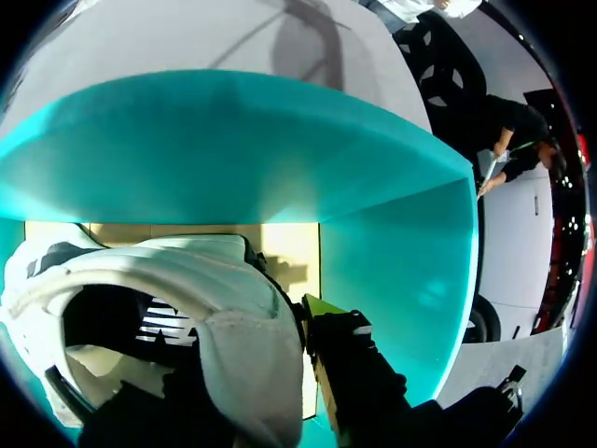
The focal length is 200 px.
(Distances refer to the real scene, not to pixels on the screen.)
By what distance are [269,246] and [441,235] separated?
0.128 metres

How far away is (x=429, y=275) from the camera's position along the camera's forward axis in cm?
7.5

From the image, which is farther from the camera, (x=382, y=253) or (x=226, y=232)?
(x=226, y=232)

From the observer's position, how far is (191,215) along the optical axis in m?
0.108

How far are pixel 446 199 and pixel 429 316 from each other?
0.184 feet

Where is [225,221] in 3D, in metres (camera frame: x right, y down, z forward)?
(-0.048, -0.001, 0.135)

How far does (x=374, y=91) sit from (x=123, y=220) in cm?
34.0

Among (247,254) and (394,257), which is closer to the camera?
(394,257)

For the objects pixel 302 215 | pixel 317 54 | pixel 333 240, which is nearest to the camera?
pixel 302 215

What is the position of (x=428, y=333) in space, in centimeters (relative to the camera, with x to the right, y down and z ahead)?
(6.8, 5.5, 6.9)

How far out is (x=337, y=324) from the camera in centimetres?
7.5

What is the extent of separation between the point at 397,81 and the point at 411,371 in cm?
41.9

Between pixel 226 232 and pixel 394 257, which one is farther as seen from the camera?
pixel 226 232

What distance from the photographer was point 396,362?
3.31 inches

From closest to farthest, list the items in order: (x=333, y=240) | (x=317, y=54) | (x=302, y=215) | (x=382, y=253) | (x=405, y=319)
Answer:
(x=405, y=319) < (x=382, y=253) < (x=302, y=215) < (x=333, y=240) < (x=317, y=54)

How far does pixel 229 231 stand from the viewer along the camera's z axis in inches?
5.97

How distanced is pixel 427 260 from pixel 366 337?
4.6cm

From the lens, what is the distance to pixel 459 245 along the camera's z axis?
6.1 cm

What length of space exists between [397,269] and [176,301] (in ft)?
0.349

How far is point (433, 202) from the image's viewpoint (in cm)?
7.4

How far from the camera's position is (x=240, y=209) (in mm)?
104

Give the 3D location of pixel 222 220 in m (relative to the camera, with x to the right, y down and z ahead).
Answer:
(-0.048, -0.002, 0.131)

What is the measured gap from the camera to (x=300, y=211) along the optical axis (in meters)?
0.118
